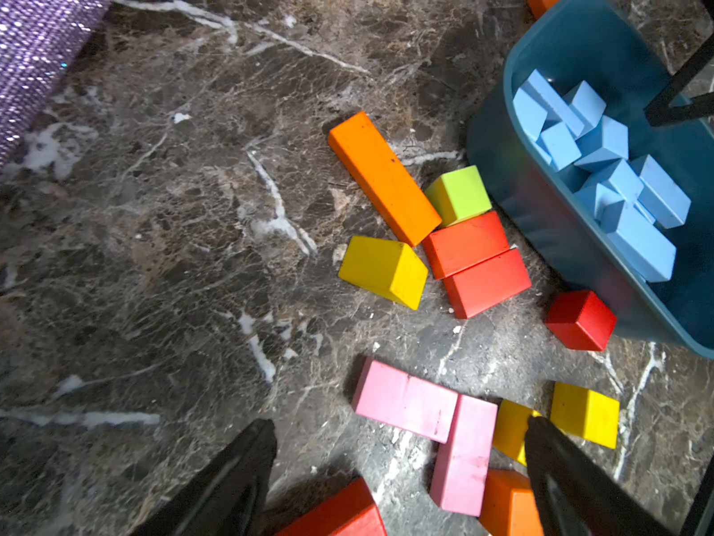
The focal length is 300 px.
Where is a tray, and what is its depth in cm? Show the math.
Pixel: (531, 208)
Edge pixels: (547, 262), (707, 126)
Span in pixels = √((707 − 547)² + (262 − 126)²) = 210 px
True span ≈ 15.4 cm
Distance from the camera = focal length × true span ÷ span in pixels = 300 × 15.4 ÷ 210 = 22.0 cm
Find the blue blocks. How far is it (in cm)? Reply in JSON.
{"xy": [614, 186], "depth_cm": 22.7}
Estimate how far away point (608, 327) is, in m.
0.214
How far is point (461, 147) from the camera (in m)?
0.240
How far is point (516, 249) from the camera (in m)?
0.219
